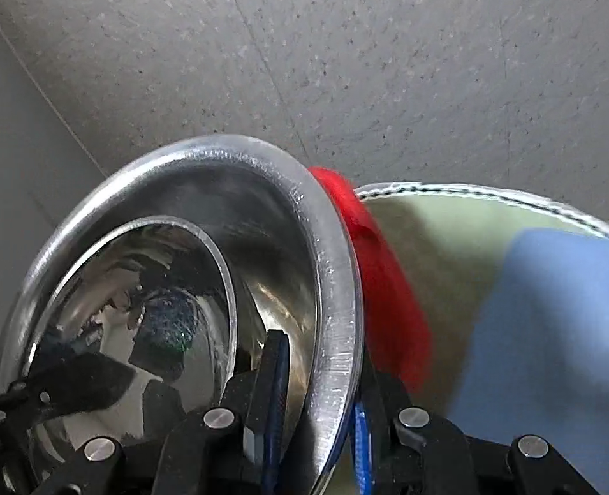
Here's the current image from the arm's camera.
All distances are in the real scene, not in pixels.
The spot at (330, 262) and the spot at (186, 320) sit about 10 centimeters from each other.
Looking through the camera, the blue dish at pixel (594, 370) is about 20 centimeters away.
In camera coordinates, the spot at (330, 262) has a depth of 12 centimeters.
Measured from the camera, the spot at (490, 241) is 29 centimeters away.
